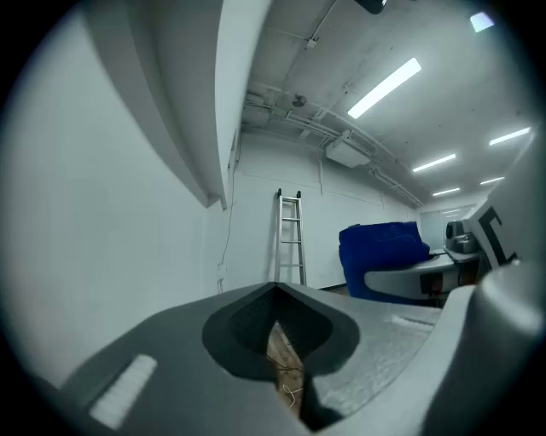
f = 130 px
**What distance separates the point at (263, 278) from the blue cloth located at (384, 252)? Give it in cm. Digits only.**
213.0

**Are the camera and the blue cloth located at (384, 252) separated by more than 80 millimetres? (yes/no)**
Yes.

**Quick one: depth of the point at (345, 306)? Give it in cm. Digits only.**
6.3

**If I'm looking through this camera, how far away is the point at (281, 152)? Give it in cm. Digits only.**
230.2

